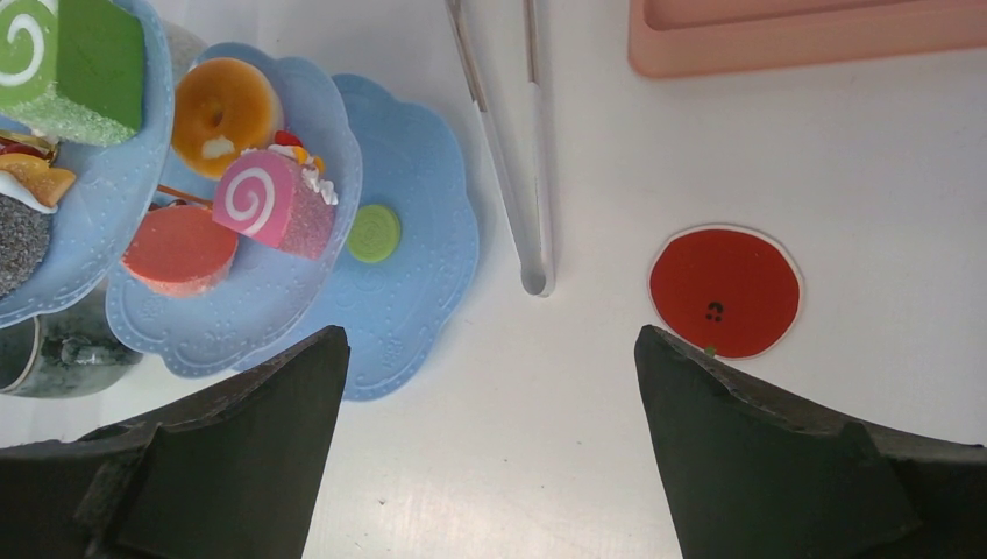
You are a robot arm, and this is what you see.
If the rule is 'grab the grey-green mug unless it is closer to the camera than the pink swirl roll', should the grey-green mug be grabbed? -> Yes
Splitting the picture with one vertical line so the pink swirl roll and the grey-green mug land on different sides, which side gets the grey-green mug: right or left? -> Left
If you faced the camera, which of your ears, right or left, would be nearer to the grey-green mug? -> Right
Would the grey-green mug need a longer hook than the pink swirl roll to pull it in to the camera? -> Yes
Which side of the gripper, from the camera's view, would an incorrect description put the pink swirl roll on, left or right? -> Right
